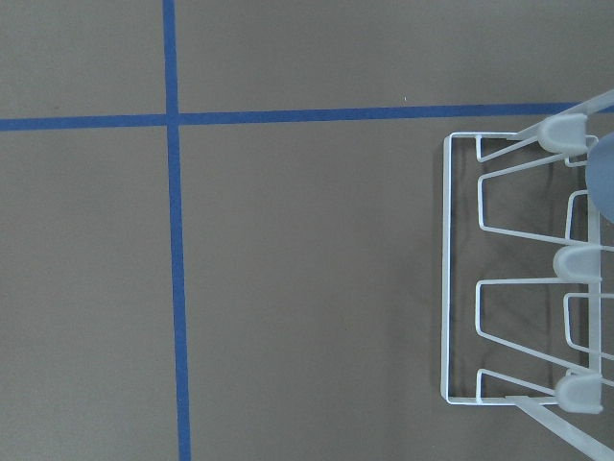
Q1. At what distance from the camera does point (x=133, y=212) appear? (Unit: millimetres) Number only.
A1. 384

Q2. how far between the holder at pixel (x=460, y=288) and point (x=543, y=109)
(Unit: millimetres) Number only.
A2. 176

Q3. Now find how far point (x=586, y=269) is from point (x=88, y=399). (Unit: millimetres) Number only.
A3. 386

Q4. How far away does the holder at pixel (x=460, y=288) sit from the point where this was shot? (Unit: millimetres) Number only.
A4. 391

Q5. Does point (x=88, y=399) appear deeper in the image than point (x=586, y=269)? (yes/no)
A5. yes

